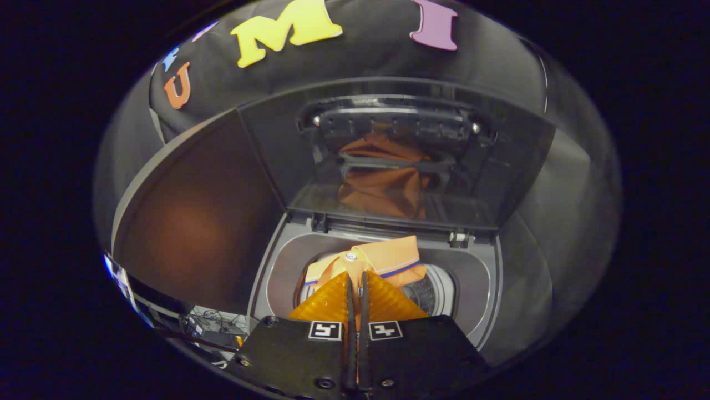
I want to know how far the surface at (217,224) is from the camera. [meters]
0.208
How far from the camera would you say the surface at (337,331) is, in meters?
0.062
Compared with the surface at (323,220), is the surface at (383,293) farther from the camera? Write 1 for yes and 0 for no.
0
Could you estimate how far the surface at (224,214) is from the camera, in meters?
0.220
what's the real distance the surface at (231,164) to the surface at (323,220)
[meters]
0.179
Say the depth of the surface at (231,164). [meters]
0.224
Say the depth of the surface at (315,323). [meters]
0.067
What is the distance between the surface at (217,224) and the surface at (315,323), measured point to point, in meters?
0.238
